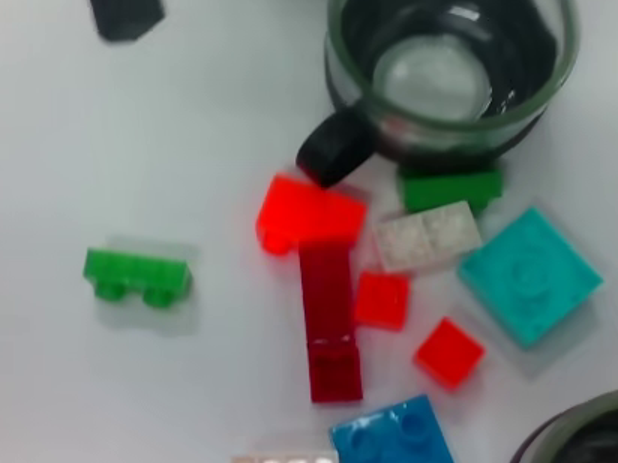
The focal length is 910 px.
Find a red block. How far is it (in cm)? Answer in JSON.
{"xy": [450, 354], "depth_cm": 27.7}
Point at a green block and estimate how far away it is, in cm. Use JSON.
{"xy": [117, 273], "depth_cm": 28.2}
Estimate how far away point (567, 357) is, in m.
0.285
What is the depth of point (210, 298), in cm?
29.1
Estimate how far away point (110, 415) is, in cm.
27.8
